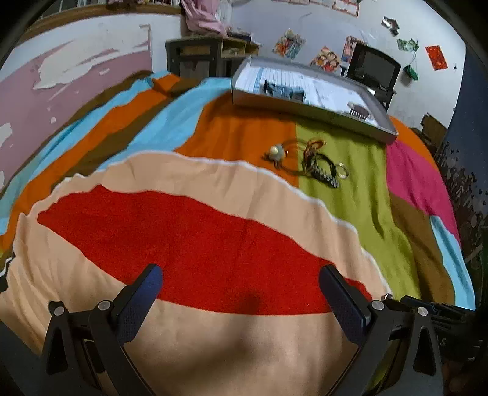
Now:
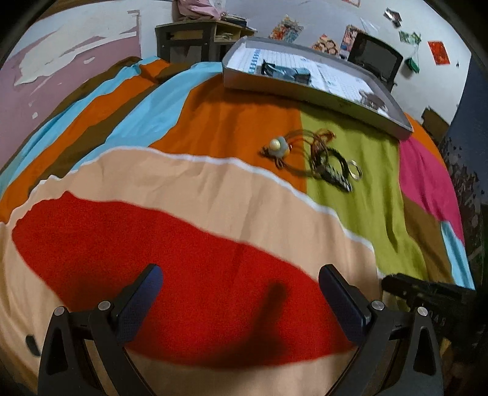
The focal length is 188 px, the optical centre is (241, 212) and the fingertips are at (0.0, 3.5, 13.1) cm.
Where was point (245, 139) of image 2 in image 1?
[251, 147]
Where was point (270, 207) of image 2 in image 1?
[270, 197]
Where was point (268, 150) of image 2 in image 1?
[269, 155]
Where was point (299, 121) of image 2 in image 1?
[294, 132]
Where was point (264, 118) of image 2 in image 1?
[266, 129]
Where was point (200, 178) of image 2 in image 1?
[216, 175]
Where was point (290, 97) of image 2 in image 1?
[287, 112]
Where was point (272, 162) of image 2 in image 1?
[272, 164]
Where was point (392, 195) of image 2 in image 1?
[378, 191]
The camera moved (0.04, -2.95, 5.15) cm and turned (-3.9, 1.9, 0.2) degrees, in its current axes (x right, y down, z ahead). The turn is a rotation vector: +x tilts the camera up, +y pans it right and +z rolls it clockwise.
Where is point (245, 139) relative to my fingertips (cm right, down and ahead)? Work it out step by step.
Same point in image 1: (251, 147)
Lens distortion: small
Corrected for the turn = (251, 147) rotated by (3.9, -1.9, -0.2) degrees = (245, 132)
Disparity in y = 132 - 139 = -7 px, too small to triangulate
Depth ≈ 21.3 cm
Right of the camera ≈ 0.6 cm
Down from the camera ≈ -8.7 cm
From the fingertips = (right, down, depth) - fingertips = (0.6, -8.7, 21.3) - (0.0, 3.5, 13.1) = (0.6, -12.2, 8.2) cm
Would closing now pinch that exact spot? no
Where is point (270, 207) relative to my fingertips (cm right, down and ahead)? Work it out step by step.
Same point in image 1: (270, 197)
Lens distortion: small
Corrected for the turn = (270, 197) rotated by (3.9, -1.9, -0.2) degrees = (264, 184)
Disparity in y = 184 - 207 = -23 px
Pixels from centre = 184 - 212 = -28 px
Depth = (focal length * move down - pixels from centre * move ahead) / disparity = (188 * (-2.95) - (-28) * 5.15) / (-23) = (-554.6 - (-144.2)) / (-23) = -410.4 / (-23) = 17.8 cm
Right of the camera = (x - centre x) * depth / focal length = (270 - 241) * 17.8 / 188 = 2.7 cm
Down from the camera = (y - centre y) * depth / focal length = (207 - 212) * 17.8 / 188 = -0.5 cm
From the fingertips = (right, down, depth) - fingertips = (2.7, -0.5, 17.8) - (0.0, 3.5, 13.1) = (2.7, -4.0, 4.7) cm
Would closing now pinch that exact spot? no
